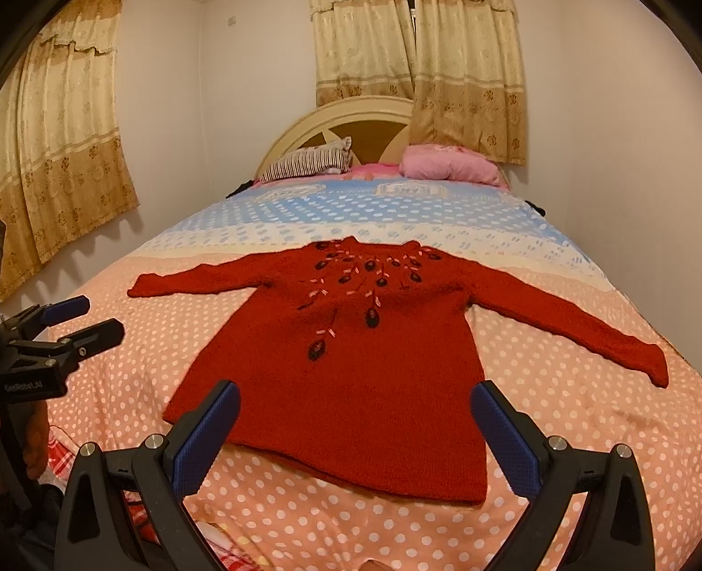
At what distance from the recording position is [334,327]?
0.36m

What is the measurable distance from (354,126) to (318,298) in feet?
5.89

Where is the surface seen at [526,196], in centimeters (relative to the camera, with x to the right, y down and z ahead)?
(129.7, -68.0, 169.8)

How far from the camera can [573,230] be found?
1620mm

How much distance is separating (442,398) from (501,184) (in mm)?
1541

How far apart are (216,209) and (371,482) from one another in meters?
1.34

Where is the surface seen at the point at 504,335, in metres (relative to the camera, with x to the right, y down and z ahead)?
(0.203, 0.064, 0.323)

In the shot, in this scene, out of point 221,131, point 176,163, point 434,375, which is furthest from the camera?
point 221,131

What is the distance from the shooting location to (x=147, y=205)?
1595mm

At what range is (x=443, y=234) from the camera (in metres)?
0.65

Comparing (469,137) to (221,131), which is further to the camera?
(221,131)

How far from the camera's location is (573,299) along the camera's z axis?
38.8 cm

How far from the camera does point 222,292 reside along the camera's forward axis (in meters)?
0.49

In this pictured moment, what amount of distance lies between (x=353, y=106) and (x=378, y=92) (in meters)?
0.21

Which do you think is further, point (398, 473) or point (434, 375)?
point (434, 375)

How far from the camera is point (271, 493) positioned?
18.8cm

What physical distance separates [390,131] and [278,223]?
1.35 meters

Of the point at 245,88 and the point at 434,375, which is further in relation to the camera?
the point at 245,88

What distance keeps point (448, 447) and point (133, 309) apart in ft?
2.02

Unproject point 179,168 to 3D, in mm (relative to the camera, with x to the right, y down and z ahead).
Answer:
(-1403, -980, 1826)

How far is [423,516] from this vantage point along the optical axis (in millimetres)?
162

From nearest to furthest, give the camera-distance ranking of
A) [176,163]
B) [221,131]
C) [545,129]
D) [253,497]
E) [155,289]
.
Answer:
[253,497], [155,289], [545,129], [176,163], [221,131]

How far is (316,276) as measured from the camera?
49.9 cm
